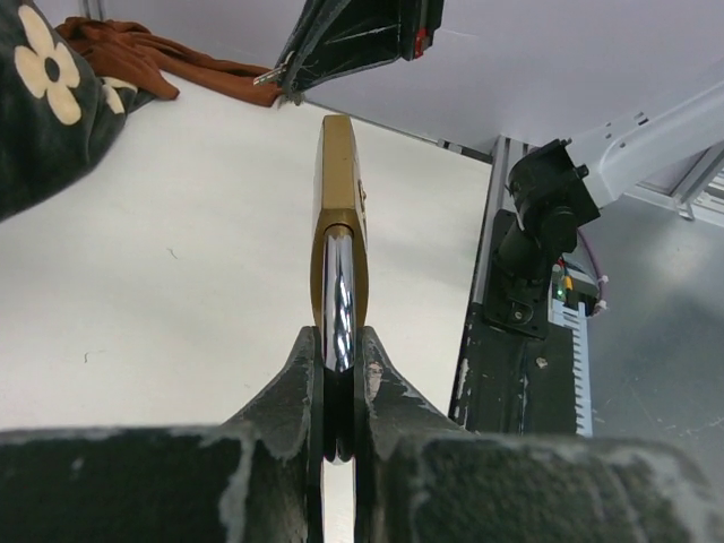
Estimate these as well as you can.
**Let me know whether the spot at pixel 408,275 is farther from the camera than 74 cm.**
no

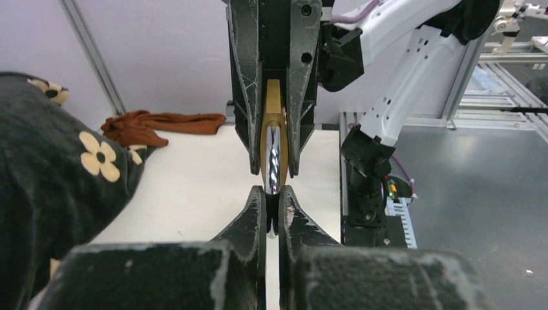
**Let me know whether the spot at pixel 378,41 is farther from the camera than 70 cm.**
no

